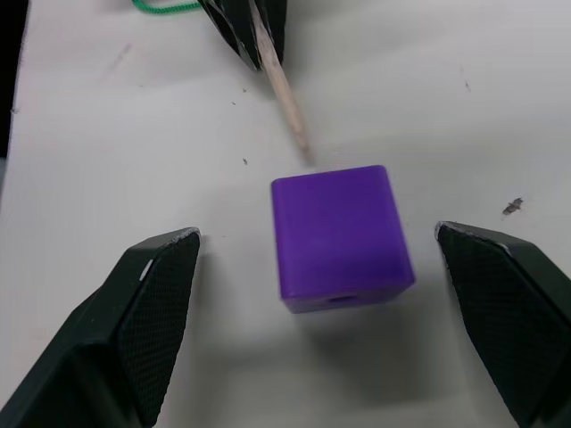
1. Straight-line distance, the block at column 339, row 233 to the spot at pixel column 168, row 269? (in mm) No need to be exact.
Approx. 40 mm.
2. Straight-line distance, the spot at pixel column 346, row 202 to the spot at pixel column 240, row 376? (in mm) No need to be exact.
Approx. 53 mm.
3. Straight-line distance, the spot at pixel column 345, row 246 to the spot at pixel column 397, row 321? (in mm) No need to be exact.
Approx. 30 mm.
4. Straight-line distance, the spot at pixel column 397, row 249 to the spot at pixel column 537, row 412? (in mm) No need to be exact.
Approx. 39 mm.
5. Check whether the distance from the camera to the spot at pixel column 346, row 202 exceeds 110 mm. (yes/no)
No.
